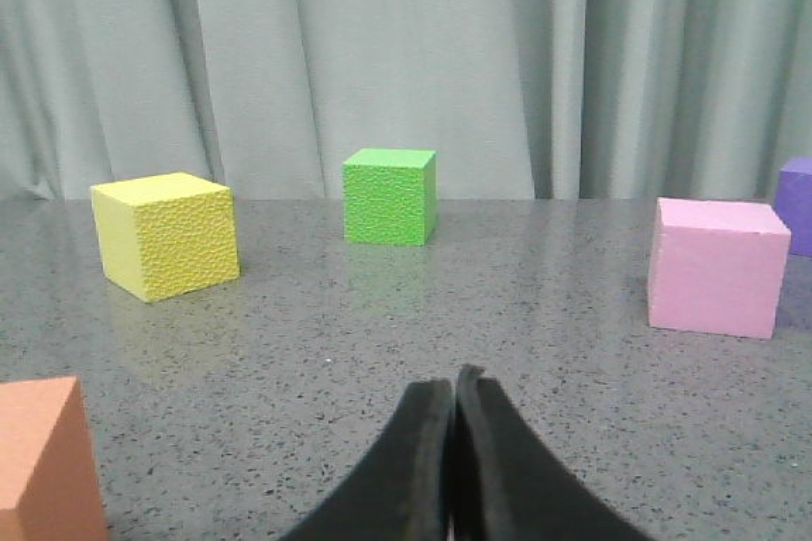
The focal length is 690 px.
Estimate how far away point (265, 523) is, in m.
0.234
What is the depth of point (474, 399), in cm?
11.1
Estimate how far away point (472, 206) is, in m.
0.623
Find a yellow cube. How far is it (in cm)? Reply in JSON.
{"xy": [165, 233], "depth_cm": 40.4}
